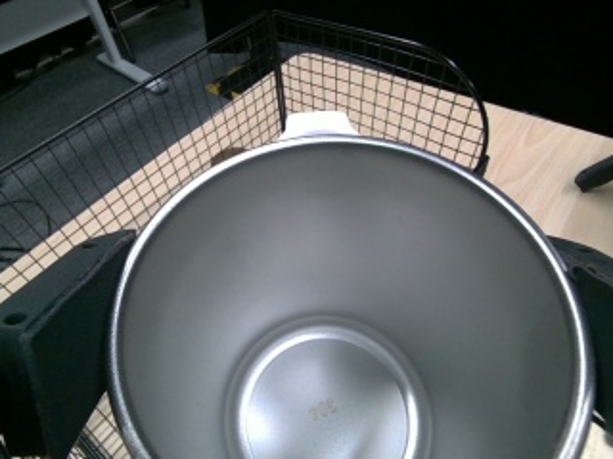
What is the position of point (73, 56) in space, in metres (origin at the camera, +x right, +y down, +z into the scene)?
(-1.265, -0.943, 2.205)

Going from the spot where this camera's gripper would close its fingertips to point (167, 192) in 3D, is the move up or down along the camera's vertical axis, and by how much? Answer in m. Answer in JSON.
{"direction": "up", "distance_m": 0.049}

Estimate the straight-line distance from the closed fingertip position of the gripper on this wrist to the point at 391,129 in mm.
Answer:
424

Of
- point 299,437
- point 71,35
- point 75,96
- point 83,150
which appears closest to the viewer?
point 299,437

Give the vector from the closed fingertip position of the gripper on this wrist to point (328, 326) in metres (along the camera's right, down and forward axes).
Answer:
(0.000, 0.019, 0.002)

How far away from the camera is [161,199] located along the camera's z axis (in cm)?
44.9

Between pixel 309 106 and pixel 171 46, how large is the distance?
198.1 centimetres

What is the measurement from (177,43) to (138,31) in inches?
12.56

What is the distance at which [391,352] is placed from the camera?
4.35 inches

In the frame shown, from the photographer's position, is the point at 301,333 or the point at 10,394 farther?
the point at 301,333

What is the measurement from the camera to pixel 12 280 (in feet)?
1.257

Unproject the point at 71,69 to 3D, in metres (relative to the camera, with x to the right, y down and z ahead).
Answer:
(-1.215, -0.828, 2.100)

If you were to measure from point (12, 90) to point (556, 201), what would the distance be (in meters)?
2.420

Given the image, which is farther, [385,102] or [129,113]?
[129,113]

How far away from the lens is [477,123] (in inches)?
19.64

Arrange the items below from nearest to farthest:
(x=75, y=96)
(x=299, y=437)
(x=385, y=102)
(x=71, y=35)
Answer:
(x=299, y=437), (x=385, y=102), (x=75, y=96), (x=71, y=35)

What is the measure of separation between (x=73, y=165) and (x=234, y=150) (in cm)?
133.4

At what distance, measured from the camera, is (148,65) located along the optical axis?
2084 millimetres

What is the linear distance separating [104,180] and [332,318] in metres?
1.550

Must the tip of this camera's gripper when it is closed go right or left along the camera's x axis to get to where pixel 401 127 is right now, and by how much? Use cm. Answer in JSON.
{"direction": "right", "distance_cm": 10.8}

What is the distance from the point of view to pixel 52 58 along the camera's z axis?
2190mm

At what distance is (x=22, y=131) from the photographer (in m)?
1.762

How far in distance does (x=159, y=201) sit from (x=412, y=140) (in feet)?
0.967

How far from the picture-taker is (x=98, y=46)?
2.246 metres

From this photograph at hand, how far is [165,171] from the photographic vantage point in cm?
47.4

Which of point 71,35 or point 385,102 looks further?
point 71,35

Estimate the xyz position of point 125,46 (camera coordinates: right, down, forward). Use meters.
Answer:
(-0.961, -0.971, 2.165)
